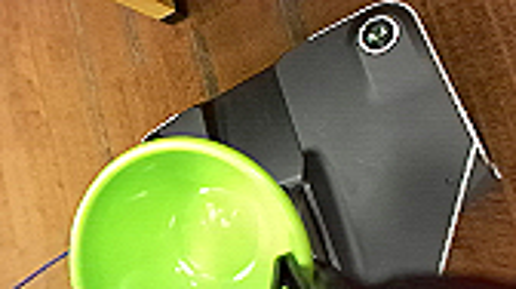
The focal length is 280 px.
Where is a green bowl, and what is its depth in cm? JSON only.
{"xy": [185, 222], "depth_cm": 16.8}
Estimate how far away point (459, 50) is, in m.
0.592
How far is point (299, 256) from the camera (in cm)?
12.6
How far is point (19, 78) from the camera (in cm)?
148.6
